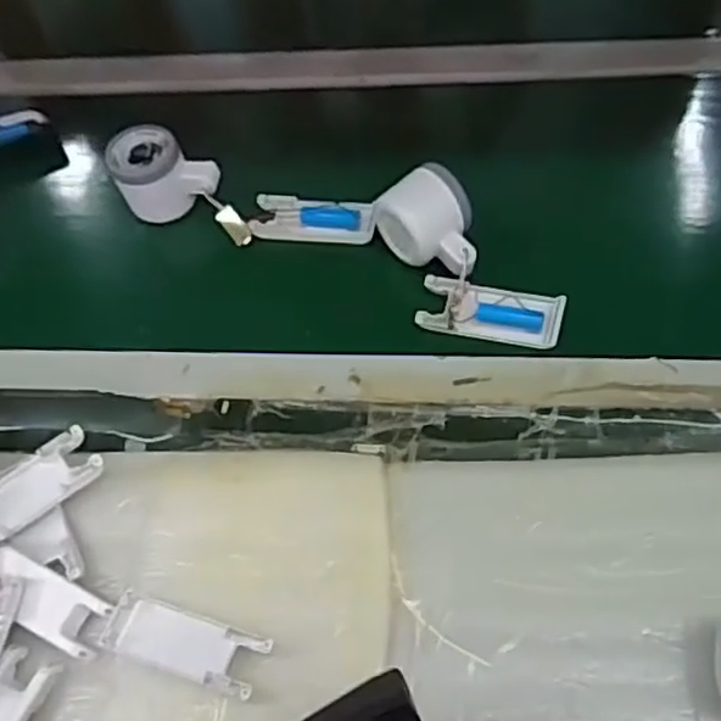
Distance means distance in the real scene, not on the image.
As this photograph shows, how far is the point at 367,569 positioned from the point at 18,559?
0.23 m

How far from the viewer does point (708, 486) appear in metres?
0.45

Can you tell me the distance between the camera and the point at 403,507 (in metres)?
0.48

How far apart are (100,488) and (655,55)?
1.957ft

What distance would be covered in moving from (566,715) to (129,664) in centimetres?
26.9

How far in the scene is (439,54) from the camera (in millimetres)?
768

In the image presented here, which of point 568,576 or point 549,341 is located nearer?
point 568,576

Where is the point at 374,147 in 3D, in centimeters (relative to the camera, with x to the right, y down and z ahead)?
(3.0, -26.6, 109.2)

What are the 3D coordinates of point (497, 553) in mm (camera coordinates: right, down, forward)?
(89, 127, 447)

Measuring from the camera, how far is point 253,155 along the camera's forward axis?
1.12 meters

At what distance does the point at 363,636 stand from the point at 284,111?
81.8cm

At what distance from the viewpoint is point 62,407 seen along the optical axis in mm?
571

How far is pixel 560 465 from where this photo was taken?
473 mm

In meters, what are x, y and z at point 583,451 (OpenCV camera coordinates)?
(0.153, 0.066, 0.480)

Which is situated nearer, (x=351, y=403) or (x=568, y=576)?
(x=568, y=576)

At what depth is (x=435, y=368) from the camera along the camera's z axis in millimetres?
549

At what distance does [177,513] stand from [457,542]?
7.44 inches

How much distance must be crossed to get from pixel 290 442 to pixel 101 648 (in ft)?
0.59

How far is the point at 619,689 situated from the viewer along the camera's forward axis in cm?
39.0

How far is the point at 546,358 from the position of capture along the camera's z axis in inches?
21.01
